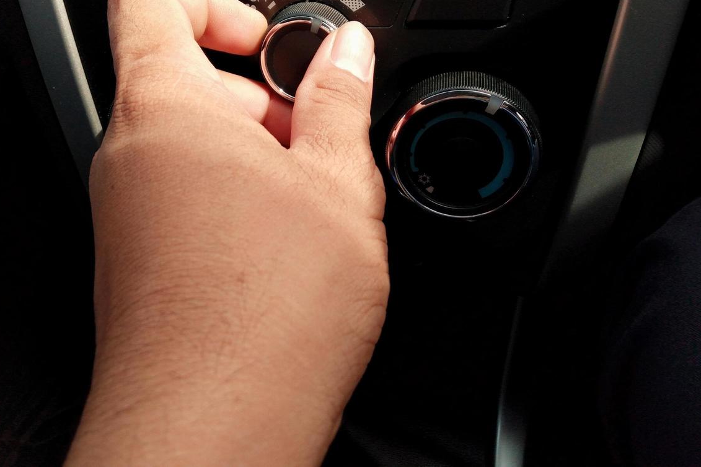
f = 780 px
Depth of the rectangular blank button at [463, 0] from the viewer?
253 mm
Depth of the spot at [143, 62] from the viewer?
233 mm
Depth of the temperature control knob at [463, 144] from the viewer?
262 mm
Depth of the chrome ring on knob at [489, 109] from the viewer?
254 mm
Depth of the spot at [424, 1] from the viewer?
255 mm
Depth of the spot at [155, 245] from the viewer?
200 mm
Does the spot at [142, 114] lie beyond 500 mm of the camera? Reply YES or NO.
NO
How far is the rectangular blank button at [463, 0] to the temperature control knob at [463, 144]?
47 mm
